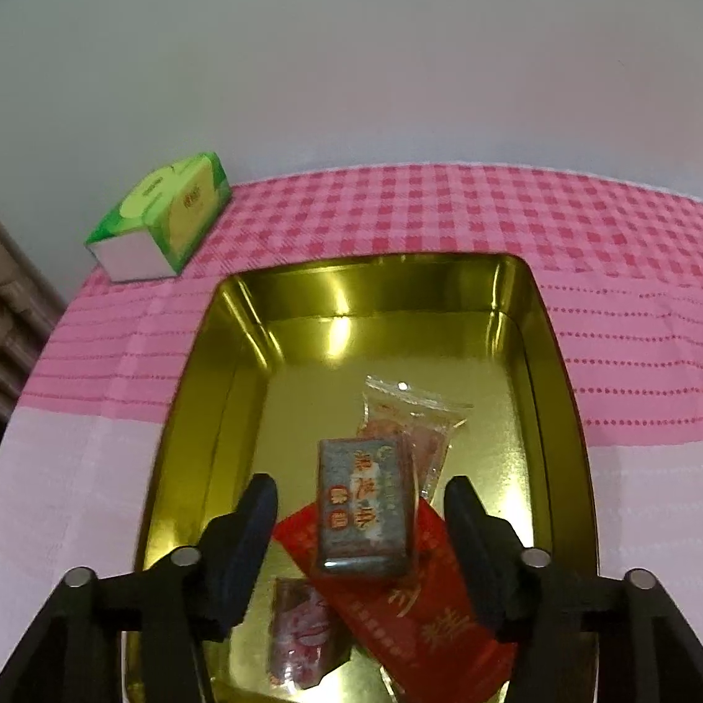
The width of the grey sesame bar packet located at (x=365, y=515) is 34 mm.
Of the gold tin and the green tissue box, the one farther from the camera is the green tissue box.
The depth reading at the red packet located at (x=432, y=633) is 107 mm.
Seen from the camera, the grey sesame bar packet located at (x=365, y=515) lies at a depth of 120 mm.
